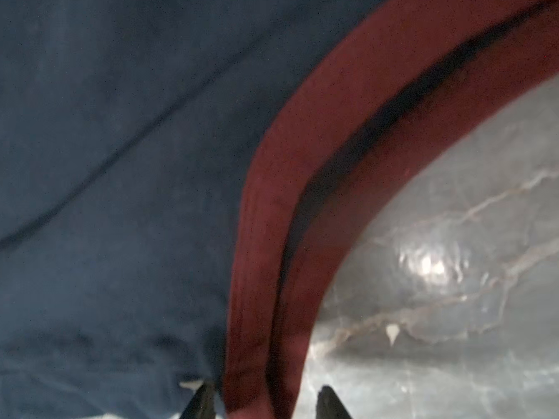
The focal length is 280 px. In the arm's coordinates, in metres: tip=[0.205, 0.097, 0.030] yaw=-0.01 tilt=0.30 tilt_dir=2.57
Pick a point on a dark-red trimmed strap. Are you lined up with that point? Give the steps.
Dark-red trimmed strap: at (268, 356)
Going straight down, the gripper lands at: (272, 367)
Offset right in the image ≈ -0.002 m
Offset up in the image ≈ 0.004 m
Image right, in the arm's axes = (cos(yaw), sin(yaw)) = (cos(-0.01), sin(-0.01)) = (1.000, -0.010)
Image up, in the arm's axes = (-sin(yaw), cos(yaw)) = (0.010, 1.000)
Move = offset right · image right + offset up · image up = -0.002 · (1.000, -0.010) + 0.004 · (0.010, 1.000) = (-0.002, 0.004) m
Target = tip + move = (0.205, 0.097) + (-0.002, 0.004) = (0.203, 0.101) m
Length of the move = √((-0.002)² + 0.004²) = 0.004 m
Lined up (within 0.02 m)? 0.004 < 0.02, so yes
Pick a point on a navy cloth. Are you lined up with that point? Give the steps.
Navy cloth: at (79, 111)
Going straight down, the gripper lands at: (272, 367)
Offset right in the image ≈ -0.061 m
Offset up in the image ≈ 0.085 m
Image right, in the arm's axes = (cos(yaw), sin(yaw)) = (cos(-0.01), sin(-0.01)) = (1.000, -0.010)
Image up, in the arm's axes = (-sin(yaw), cos(yaw)) = (0.010, 1.000)
Move = offset right · image right + offset up · image up = -0.061 · (1.000, -0.010) + 0.085 · (0.010, 1.000) = (-0.060, 0.086) m
Target = tip + move = (0.205, 0.097) + (-0.060, 0.086) = (0.145, 0.183) m
Length of the move = √((-0.060)² + 0.086²) = 0.105 m
Lined up (within 0.02 m)? 0.105 ≥ 0.02, so no
